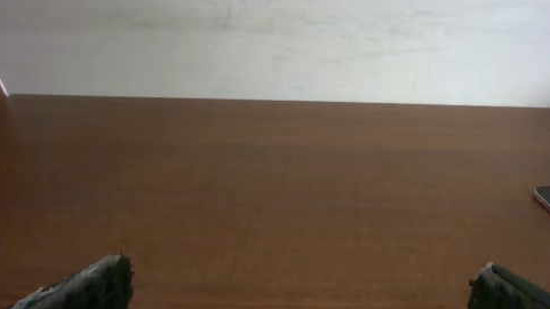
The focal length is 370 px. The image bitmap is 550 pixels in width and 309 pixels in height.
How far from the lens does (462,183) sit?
40.5 cm

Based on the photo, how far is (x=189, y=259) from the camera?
0.331 meters

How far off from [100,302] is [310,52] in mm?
535

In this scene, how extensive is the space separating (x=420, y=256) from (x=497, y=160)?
0.700 feet

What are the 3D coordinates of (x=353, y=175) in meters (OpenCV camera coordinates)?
(0.093, 0.025, 0.429)

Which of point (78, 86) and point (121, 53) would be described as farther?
point (78, 86)

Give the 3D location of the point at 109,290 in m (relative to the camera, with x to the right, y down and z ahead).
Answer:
(-0.038, 0.031, 0.088)

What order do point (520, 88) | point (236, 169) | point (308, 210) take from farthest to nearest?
point (520, 88) > point (236, 169) > point (308, 210)

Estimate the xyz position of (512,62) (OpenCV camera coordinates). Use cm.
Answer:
(36.8, -14.3, 53.8)

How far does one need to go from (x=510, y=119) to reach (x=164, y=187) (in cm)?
50.4

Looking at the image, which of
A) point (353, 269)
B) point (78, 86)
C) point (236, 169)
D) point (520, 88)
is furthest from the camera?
point (78, 86)

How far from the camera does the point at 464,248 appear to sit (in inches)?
12.63

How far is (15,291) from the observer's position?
12.30 inches

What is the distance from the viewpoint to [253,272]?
31.4cm

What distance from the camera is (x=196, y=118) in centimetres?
57.7

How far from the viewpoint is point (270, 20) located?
559 millimetres

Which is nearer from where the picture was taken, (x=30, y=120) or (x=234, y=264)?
(x=234, y=264)

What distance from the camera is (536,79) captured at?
546 millimetres

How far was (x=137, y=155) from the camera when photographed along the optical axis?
489 millimetres

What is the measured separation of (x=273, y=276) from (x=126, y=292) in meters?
0.226

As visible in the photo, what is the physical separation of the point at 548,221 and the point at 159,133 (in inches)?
19.13

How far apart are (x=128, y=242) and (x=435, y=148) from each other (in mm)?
375

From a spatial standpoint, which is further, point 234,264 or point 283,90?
point 283,90
